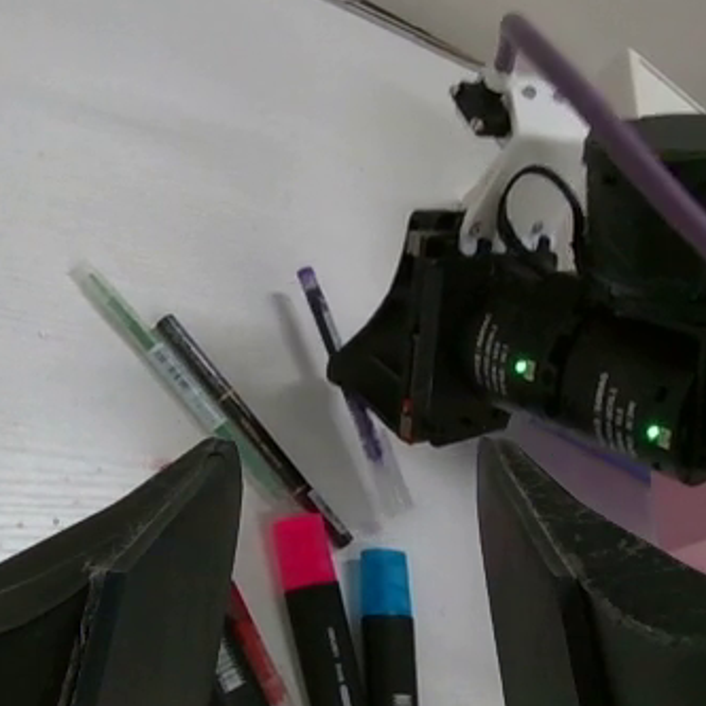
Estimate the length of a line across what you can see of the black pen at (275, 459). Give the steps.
Real size ~ 13.9 cm
Edge pixels: (161, 318), (344, 544)
Size in pixels = sqrt((344 - 161)**2 + (544 - 318)**2) = 291 px
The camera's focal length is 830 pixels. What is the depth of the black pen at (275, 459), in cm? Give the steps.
Depth = focal length * real size / size in pixels = 830 * 13.9 / 291 = 39.6 cm
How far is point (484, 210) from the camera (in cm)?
32.5
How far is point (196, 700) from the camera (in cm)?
11.3
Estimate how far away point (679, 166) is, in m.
0.238
